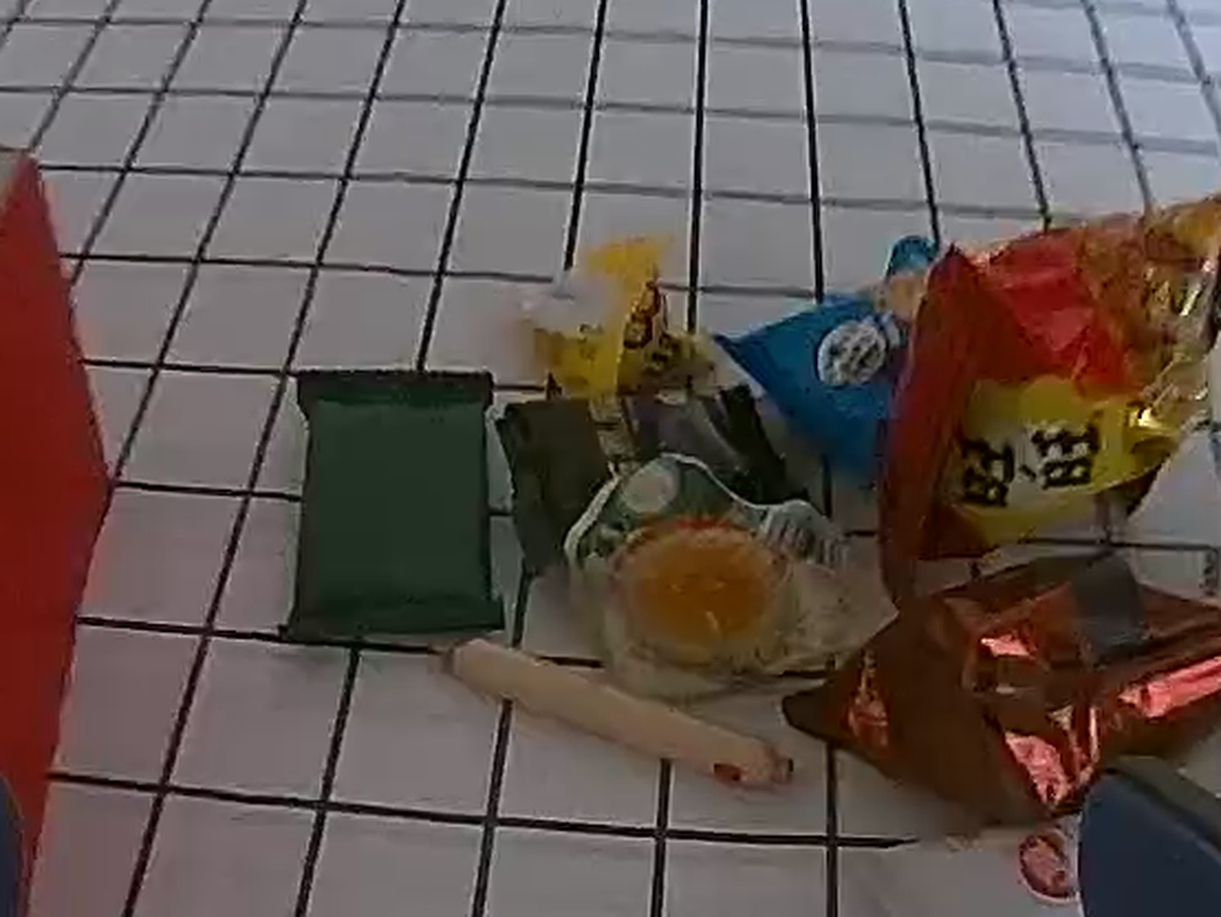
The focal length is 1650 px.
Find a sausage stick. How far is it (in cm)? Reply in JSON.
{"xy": [618, 710], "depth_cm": 36.7}
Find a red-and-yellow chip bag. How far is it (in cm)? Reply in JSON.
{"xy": [1059, 380], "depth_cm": 34.4}
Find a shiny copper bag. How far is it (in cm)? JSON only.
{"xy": [1036, 688], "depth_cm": 30.2}
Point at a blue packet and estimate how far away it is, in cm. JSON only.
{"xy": [838, 358], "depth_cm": 41.6}
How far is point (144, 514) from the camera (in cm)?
42.3
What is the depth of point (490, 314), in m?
0.480
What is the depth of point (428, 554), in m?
0.401
